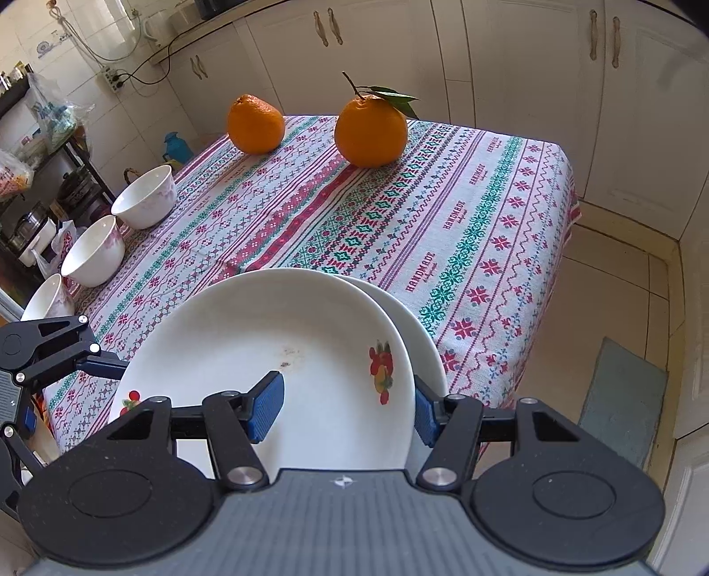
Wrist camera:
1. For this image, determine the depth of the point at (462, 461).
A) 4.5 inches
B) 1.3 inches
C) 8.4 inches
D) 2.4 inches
D)
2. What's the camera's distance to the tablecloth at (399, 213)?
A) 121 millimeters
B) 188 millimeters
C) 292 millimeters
C)
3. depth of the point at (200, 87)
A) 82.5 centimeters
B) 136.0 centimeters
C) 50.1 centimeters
B)
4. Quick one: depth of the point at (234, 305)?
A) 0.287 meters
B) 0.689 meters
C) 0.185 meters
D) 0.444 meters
C)
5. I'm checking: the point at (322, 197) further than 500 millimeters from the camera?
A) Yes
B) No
B)
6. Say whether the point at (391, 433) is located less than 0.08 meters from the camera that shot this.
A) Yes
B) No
B)
